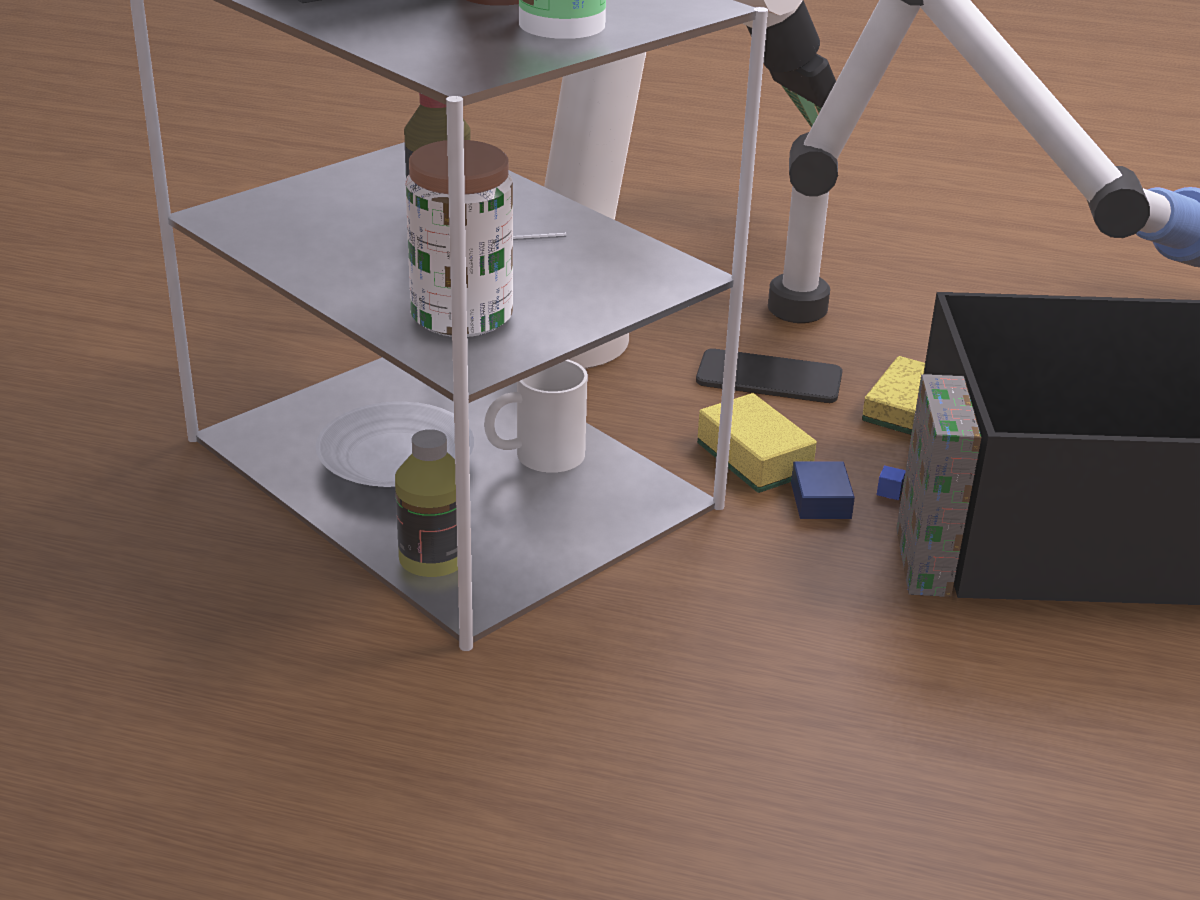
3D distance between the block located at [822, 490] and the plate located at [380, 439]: 0.44 meters.
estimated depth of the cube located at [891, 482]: 1.53 meters.
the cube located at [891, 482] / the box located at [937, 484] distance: 0.18 meters.
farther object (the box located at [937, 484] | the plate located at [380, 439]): The plate.
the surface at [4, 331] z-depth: 1.76 meters.
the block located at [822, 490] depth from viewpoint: 1.50 meters.
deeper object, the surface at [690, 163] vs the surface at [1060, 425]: The surface at [690, 163].
